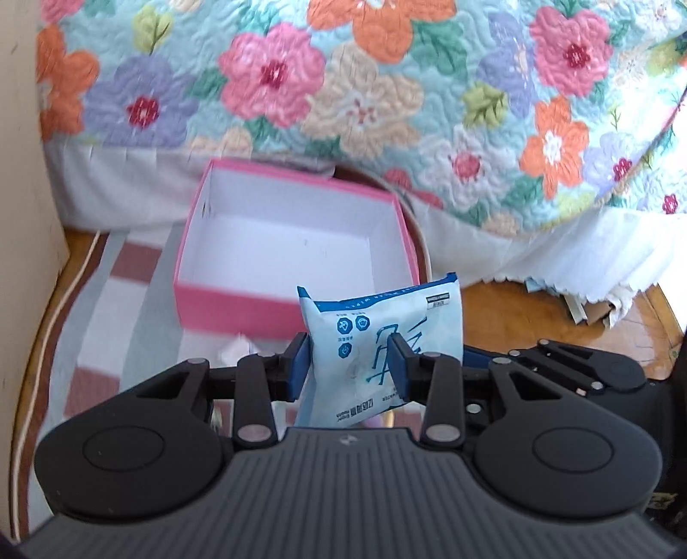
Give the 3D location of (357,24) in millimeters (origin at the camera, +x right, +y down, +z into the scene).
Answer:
(13, -279, 294)

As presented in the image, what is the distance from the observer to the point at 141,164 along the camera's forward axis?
1.232ft

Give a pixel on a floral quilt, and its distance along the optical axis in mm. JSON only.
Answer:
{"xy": [344, 86], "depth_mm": 359}

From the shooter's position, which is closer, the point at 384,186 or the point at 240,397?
the point at 240,397

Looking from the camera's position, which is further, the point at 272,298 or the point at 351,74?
the point at 351,74

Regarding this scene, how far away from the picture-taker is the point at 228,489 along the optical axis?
0.140 ft

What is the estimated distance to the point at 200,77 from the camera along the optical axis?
1.156 feet

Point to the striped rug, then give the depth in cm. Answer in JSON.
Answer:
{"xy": [107, 310], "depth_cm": 32.9}

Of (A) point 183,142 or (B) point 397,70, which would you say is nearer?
(B) point 397,70

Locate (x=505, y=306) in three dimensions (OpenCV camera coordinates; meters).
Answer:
(0.359, 0.091, 0.661)

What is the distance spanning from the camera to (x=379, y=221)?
0.53 m

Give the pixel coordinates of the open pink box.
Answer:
(292, 301)

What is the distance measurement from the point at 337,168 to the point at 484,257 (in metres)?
0.29

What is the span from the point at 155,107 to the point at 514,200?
1.744 ft

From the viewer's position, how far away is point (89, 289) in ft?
1.09

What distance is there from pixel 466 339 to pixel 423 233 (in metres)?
0.21

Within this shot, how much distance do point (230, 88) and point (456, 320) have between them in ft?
1.38

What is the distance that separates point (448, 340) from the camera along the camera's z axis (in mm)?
183

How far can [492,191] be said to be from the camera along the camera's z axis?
0.43m

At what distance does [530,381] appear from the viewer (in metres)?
0.08
